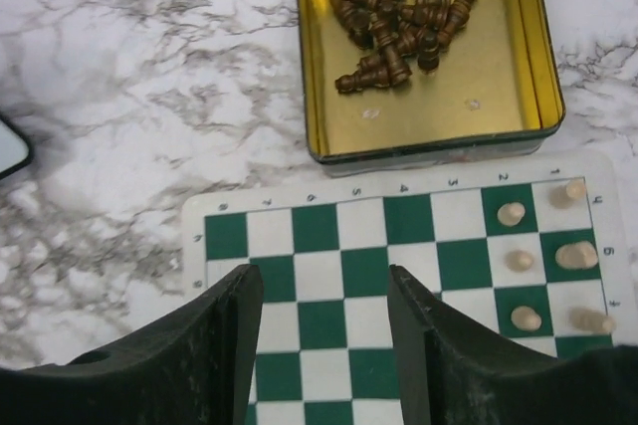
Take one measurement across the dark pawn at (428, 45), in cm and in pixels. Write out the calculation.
Actual size ≈ 3.0 cm
Endpoints: (428, 31), (428, 72)
Apparent size = 72 - 31 = 41 px
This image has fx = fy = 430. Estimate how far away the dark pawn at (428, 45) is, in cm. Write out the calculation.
Depth = focal length · actual size / apparent size = 430 · 3.0 / 41 = 31.5 cm
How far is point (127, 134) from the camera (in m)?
0.383
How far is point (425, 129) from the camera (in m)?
0.337
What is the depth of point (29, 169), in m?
0.395
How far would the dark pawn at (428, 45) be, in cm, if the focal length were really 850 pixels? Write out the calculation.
Depth = focal length · actual size / apparent size = 850 · 3.0 / 41 = 62.2 cm
